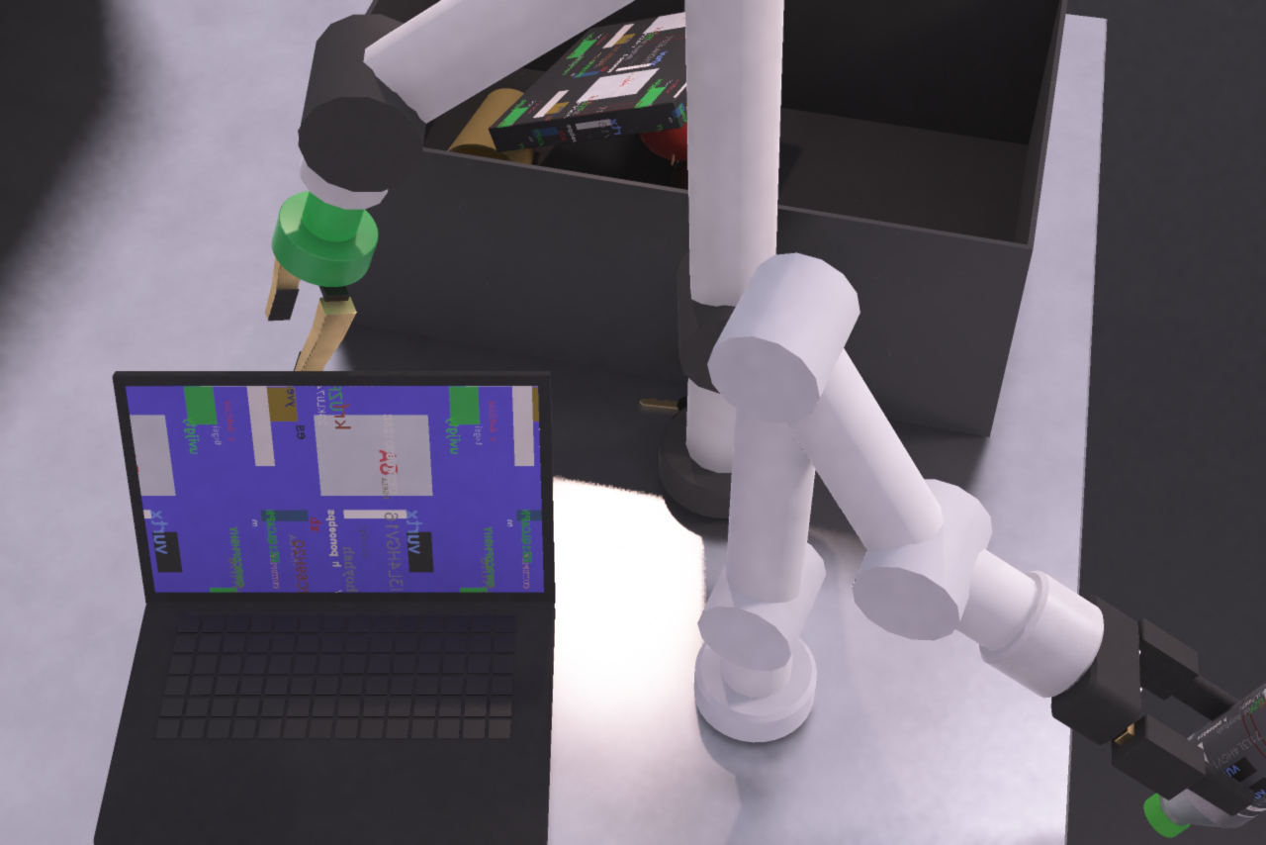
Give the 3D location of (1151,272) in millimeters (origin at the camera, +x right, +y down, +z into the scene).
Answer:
(763, -220, 2590)

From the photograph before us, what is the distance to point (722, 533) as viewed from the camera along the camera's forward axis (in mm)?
1449

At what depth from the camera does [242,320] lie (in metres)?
1.613

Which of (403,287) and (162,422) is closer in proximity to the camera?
(162,422)

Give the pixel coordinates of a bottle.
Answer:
(1228,754)

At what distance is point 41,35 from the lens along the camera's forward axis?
189.8 centimetres

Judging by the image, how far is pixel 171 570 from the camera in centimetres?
137.6

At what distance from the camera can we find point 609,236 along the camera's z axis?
1.451 meters

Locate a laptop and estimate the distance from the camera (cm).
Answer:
(337,610), 138.4 cm

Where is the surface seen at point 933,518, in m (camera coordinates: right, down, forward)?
(0.186, 0.060, 1.090)

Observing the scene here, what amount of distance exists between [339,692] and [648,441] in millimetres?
351

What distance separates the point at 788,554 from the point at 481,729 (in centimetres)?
29.1

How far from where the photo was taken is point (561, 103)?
1590 mm

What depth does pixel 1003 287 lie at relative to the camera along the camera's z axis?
1388mm

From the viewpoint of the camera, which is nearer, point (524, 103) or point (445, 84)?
point (445, 84)

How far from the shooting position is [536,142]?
1.586 meters

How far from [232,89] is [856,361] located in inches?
29.81

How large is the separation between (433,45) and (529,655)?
0.477 m
